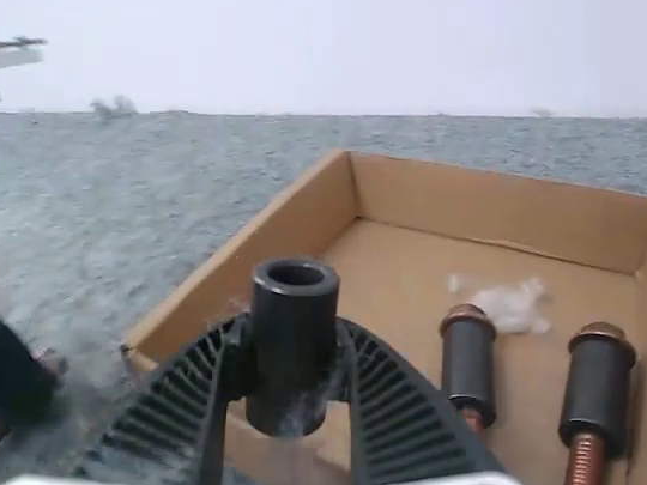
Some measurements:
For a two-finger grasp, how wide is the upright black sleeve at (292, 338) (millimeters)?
17 mm
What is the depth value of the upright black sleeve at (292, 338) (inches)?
4.3 in
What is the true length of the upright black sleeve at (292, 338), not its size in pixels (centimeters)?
3.7 cm
